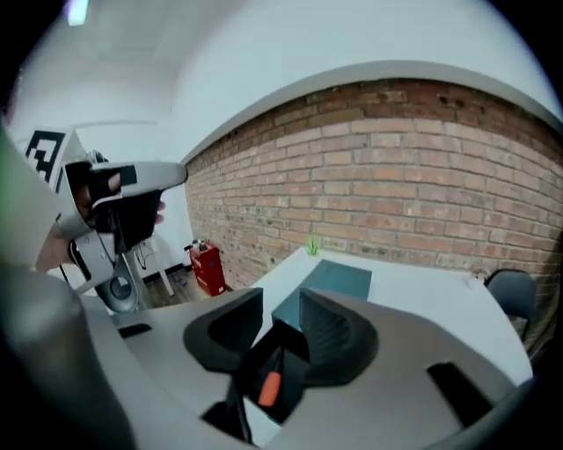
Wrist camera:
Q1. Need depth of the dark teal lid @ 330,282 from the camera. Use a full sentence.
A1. The camera is separated from the dark teal lid @ 330,282 by 27.5cm.

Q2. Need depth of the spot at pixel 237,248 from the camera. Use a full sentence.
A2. The camera is separated from the spot at pixel 237,248 by 98.7cm.

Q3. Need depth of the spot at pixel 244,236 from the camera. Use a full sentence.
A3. The camera is separated from the spot at pixel 244,236 by 89.9cm.

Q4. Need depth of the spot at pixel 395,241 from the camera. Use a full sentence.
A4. The camera is separated from the spot at pixel 395,241 by 40.0cm.

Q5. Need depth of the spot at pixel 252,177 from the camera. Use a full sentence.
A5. The camera is separated from the spot at pixel 252,177 by 73.7cm.

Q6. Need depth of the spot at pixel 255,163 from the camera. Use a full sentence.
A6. The camera is separated from the spot at pixel 255,163 by 70.3cm.

